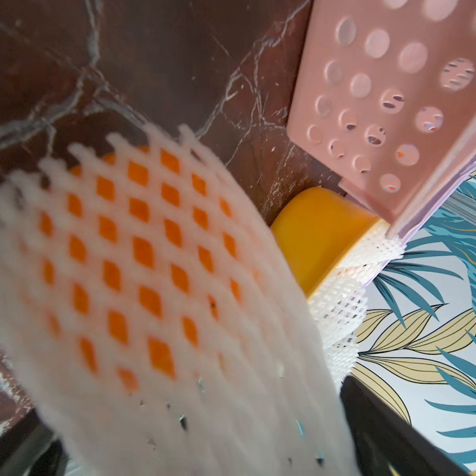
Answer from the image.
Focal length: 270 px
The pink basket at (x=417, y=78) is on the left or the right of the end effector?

Right.

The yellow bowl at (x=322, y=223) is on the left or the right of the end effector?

Right.

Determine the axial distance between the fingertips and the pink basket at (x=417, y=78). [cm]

~4.7cm.

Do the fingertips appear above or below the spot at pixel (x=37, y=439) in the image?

Above.

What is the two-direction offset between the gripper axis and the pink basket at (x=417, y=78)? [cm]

7.5cm right; 9.3cm up.

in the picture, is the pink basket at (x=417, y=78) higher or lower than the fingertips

Higher.

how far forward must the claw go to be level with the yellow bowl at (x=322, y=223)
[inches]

~5.0in.

